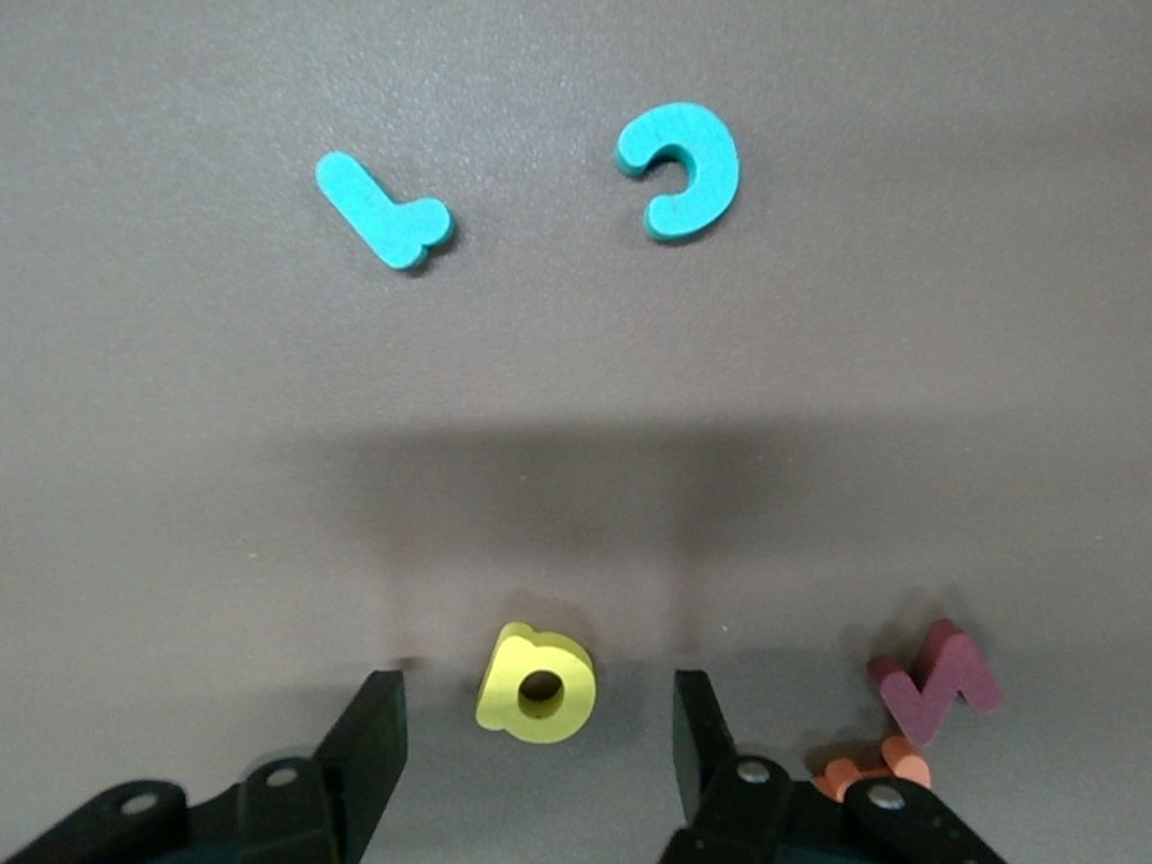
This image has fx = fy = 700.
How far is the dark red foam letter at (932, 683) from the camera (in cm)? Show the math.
Actual span ≈ 2.4 cm
Edge pixels: (888, 708), (981, 656)
Span in the image = √((981 - 888)² + (708 - 656)²) = 107 px
Distance from the camera = focal length × actual span / span in the image = 700 × 2.4 / 107 = 15.7 cm
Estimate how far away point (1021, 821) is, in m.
0.176
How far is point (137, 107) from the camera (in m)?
0.136
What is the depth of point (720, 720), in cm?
13.1
